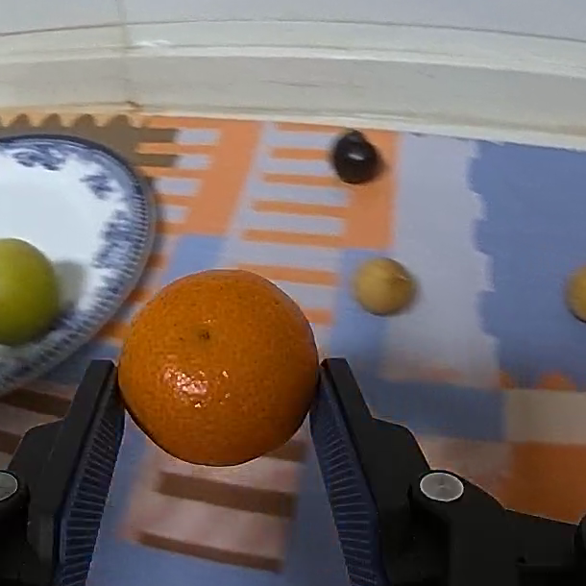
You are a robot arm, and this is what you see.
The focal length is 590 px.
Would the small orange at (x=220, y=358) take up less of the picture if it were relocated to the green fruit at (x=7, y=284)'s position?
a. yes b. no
a
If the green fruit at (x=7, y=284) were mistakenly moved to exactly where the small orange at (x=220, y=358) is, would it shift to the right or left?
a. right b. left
a
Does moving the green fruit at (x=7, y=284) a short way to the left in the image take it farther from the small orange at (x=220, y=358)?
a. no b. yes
b
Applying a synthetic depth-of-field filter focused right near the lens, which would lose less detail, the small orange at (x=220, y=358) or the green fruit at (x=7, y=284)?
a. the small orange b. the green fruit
a
